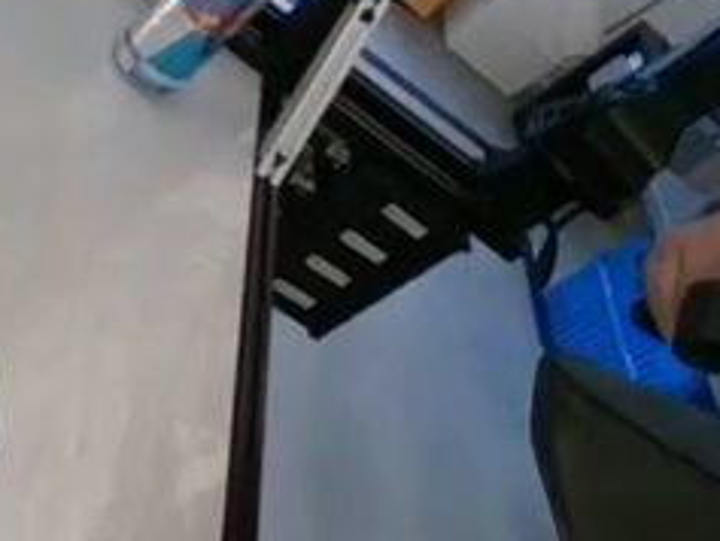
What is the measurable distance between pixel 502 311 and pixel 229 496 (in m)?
2.28

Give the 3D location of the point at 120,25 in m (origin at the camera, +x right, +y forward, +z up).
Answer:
(-0.160, 0.631, 0.163)

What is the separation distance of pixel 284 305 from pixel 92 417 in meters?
0.46

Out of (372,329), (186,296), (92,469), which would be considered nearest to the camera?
(92,469)

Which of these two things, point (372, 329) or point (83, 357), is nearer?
point (83, 357)

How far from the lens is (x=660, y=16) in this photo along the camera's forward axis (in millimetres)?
3779

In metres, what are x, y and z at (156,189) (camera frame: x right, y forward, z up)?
(-0.123, 0.577, 0.048)

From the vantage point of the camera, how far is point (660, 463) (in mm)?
88

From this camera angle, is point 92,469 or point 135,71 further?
point 135,71

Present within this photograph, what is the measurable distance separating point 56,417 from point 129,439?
0.04 metres

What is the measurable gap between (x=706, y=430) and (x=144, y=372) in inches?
16.91

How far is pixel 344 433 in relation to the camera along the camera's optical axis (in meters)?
1.93

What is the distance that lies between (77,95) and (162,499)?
9.67 inches

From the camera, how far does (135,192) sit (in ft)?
1.84

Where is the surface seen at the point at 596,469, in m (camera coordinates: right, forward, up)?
(0.021, 0.098, -0.018)

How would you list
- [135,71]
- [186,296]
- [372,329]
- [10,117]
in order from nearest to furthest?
[10,117] → [186,296] → [135,71] → [372,329]

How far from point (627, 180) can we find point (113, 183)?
1.369 feet

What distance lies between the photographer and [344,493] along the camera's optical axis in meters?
1.84

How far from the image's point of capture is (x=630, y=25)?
3.76 m

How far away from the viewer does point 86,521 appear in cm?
42.5

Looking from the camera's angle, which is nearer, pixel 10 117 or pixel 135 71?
pixel 10 117

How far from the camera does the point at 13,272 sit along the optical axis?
1.511 feet

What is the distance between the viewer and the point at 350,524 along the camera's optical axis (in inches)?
71.52
